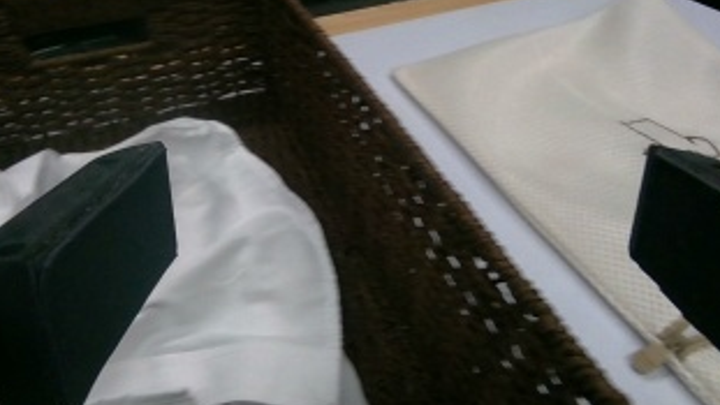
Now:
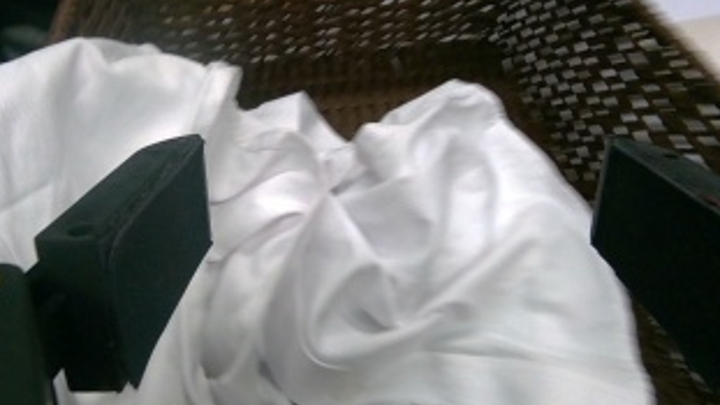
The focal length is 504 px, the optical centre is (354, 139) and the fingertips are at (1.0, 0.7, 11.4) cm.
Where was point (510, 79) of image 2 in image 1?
[282, 121]
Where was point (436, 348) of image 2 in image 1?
[149, 351]
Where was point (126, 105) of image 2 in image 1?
out of view
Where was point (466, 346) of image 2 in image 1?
[182, 344]
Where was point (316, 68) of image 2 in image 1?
[101, 136]
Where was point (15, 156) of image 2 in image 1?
out of view
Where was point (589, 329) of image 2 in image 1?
[298, 308]
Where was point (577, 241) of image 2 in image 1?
[297, 235]
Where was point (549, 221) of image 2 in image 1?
[269, 222]
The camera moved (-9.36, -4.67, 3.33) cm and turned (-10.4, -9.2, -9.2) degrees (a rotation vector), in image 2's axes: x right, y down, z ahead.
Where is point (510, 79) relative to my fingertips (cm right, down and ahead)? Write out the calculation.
In image 1: (282, 121)
Lens distortion: small
Without the rotation = (282, 121) rotated by (10.4, 9.2, 9.2) degrees = (374, 24)
Parallax in x = 374 - 510 = -136 px
Pixels from centre = 374 - 354 = 20 px
Depth = (focal length * move right - pixels from centre * move ahead) / parallax = (504 * (-9.36) - 20 * 3.33) / (-136) = (-4717.44 - 66.6) / (-136) = -4784.04 / (-136) = 35.2 cm
Right of the camera = (x - centre x) * depth / focal length = (510 - 354) * 35.2 / 504 = 10.9 cm
Down from the camera = (y - centre y) * depth / focal length = (79 - 139) * 35.2 / 504 = -4.2 cm
From the fingertips = (right, down, depth) - fingertips = (10.9, -4.2, 35.2) - (1.0, 0.7, 11.4) = (9.9, -4.9, 23.8) cm
Between the fingers? no
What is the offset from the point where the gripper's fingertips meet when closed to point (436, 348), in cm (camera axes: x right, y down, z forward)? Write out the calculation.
In image 1: (149, 351)
Lens distortion: small
Without the rotation = (149, 351) rotated by (10.4, 9.2, 9.2) degrees = (225, 217)
Parallax in x = 225 - 436 = -211 px
Pixels from centre = 225 - 354 = -129 px
Depth = (focal length * move right - pixels from centre * move ahead) / parallax = (504 * (-9.36) - (-129) * 3.33) / (-211) = (-4717.44 - (-429.57)) / (-211) = -4287.87 / (-211) = 20.3 cm
Right of the camera = (x - centre x) * depth / focal length = (436 - 354) * 20.3 / 504 = 3.3 cm
Down from the camera = (y - centre y) * depth / focal length = (348 - 139) * 20.3 / 504 = 8.4 cm
From the fingertips = (right, down, depth) - fingertips = (3.3, 8.4, 20.3) - (1.0, 0.7, 11.4) = (2.3, 7.7, 8.9) cm
Between the fingers? no
